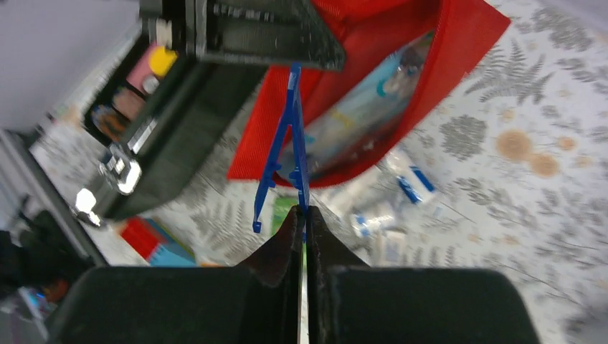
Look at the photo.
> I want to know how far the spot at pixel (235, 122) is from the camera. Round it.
Roughly 48 cm from the viewpoint.
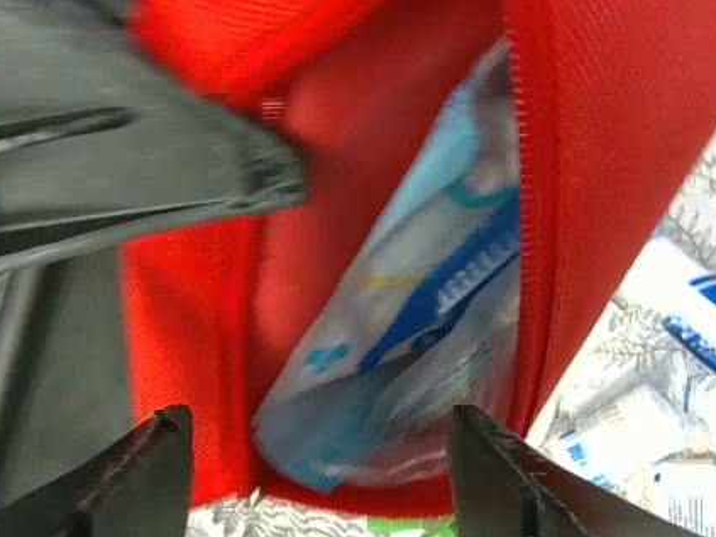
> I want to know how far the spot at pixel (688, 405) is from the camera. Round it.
Roughly 33 cm from the viewpoint.
